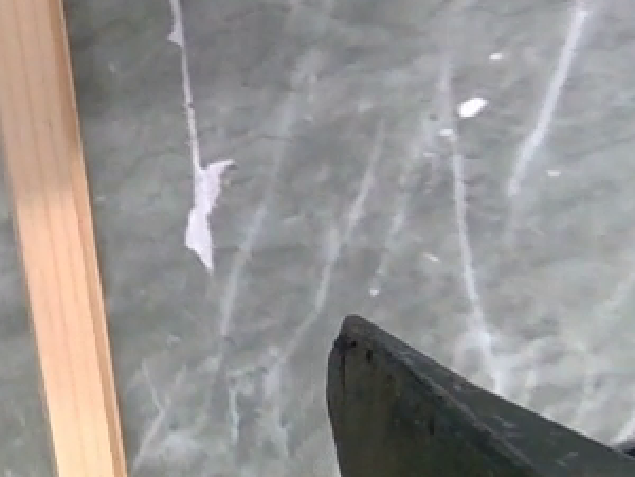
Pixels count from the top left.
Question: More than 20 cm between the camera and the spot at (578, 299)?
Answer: yep

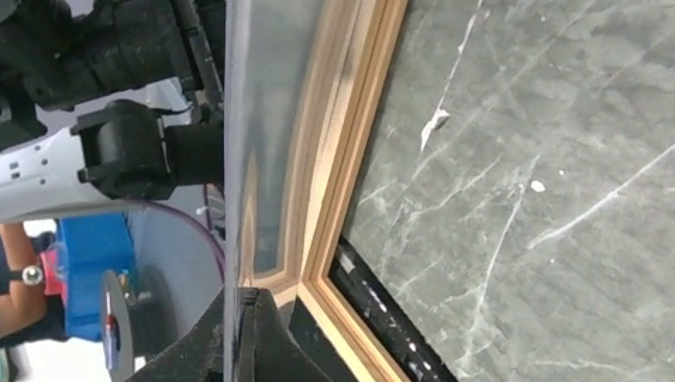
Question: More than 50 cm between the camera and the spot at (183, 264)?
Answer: yep

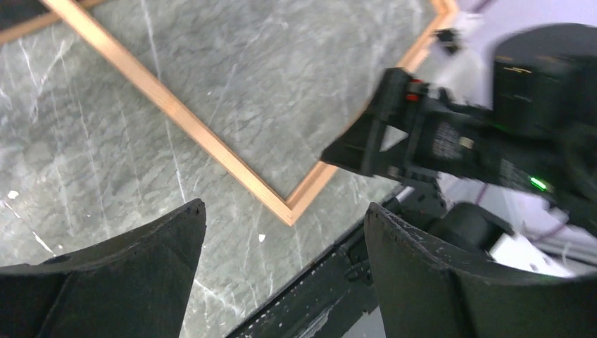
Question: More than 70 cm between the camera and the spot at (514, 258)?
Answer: nope

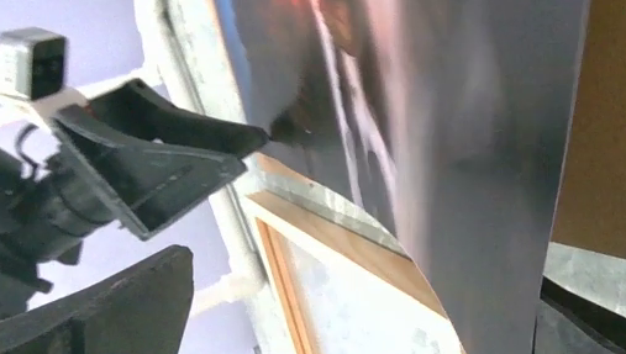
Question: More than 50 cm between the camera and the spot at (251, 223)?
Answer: yep

